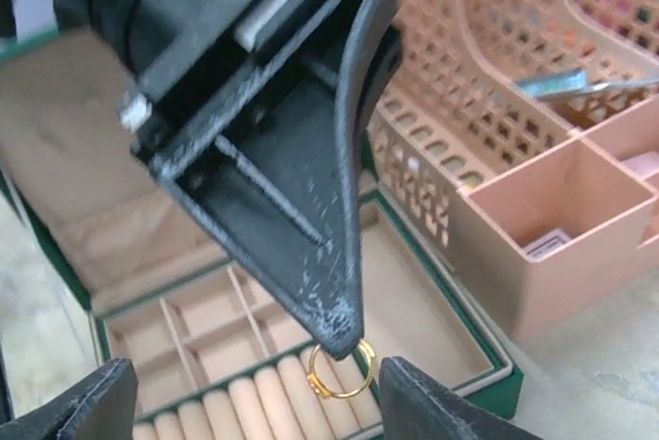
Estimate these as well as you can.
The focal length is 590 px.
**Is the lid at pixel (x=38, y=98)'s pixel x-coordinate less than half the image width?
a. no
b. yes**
b

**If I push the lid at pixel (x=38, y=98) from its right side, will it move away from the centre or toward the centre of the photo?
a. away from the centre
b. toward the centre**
a

